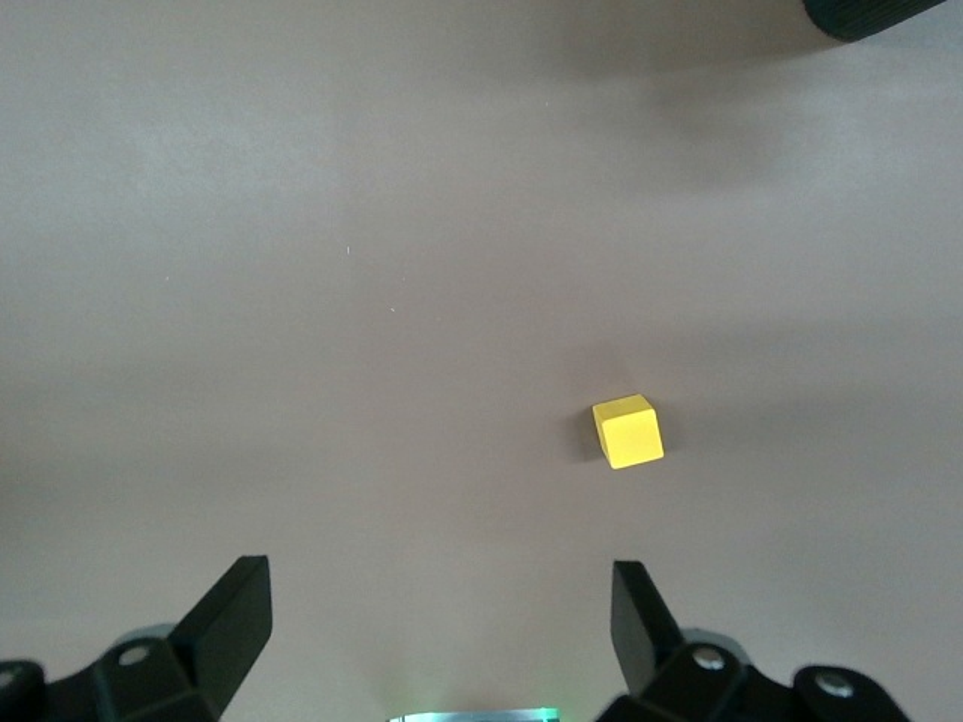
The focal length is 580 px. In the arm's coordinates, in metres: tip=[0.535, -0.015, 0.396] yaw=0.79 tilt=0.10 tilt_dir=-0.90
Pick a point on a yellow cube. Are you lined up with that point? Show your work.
Yellow cube: at (626, 421)
Going straight down, the gripper lands at: (474, 336)
Offset right in the image ≈ 0.137 m
Offset up in the image ≈ -0.071 m
Image right, in the arm's axes = (cos(yaw), sin(yaw)) = (cos(0.79), sin(0.79)) = (0.704, 0.710)
Image up, in the arm's axes = (-sin(yaw), cos(yaw)) = (-0.710, 0.704)
Move = offset right × image right + offset up × image up = 0.137 × (0.704, 0.710) + (-0.071) × (-0.710, 0.704) = (0.147, 0.047) m
New position = tip + move = (0.535, -0.015) + (0.147, 0.047) = (0.682, 0.032) m
Length of the move = √(0.147² + 0.047²) = 0.154 m
Lined up (within 0.02 m)? 0.154 ≥ 0.02, so no
